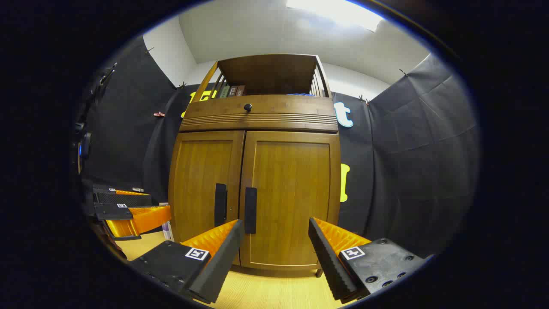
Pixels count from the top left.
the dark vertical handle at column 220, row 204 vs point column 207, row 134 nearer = the dark vertical handle at column 220, row 204
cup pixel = cup not found
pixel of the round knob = column 248, row 107
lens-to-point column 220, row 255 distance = 3 in
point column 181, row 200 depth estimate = 14 in
